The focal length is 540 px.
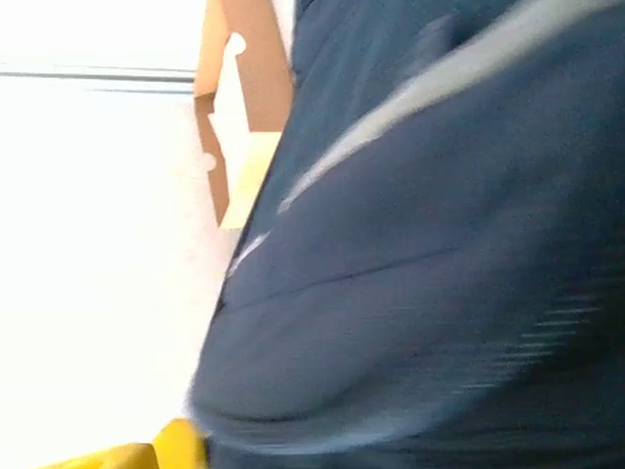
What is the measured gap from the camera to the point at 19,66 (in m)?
0.790

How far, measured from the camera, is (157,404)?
29.67 inches

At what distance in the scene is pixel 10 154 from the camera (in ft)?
2.568

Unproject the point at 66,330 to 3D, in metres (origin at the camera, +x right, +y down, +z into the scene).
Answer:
(-0.332, 0.131, 0.742)

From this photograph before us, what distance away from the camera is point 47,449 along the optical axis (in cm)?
69.4

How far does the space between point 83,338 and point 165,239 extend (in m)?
0.181

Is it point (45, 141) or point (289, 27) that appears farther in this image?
point (45, 141)

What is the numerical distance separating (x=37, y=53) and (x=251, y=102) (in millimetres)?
415

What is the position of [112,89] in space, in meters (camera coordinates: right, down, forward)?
(-0.297, -0.216, 0.837)

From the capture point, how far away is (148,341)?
2.537 feet

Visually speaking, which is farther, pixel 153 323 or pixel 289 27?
pixel 153 323

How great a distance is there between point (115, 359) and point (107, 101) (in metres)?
0.389

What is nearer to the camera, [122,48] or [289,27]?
[289,27]

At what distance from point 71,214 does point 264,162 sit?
36.5 centimetres

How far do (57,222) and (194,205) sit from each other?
191mm

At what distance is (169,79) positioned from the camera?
0.875m

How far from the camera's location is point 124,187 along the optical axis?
82.5 cm

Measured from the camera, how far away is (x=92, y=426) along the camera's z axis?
2.358ft

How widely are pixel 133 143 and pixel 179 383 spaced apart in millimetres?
369

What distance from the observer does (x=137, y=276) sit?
2.606 feet

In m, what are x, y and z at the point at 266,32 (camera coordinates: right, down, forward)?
(-0.047, -0.214, 0.586)
